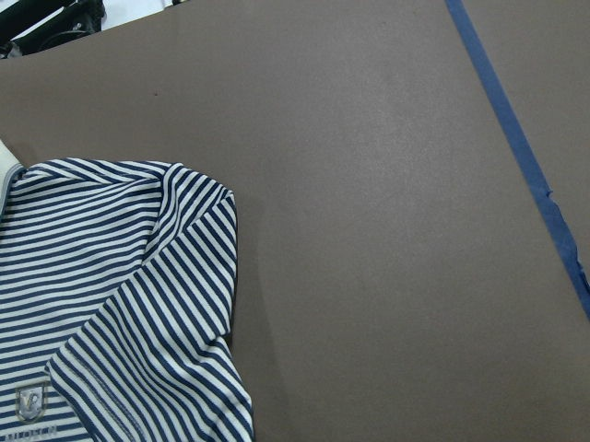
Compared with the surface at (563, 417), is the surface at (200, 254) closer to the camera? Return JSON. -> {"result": false}
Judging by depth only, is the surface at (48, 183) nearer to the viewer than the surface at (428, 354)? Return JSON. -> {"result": false}
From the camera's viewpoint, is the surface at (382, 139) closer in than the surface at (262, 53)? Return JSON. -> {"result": true}
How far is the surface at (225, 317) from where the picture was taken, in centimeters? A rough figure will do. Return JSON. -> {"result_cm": 23}
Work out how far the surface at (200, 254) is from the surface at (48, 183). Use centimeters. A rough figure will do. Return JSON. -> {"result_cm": 13}
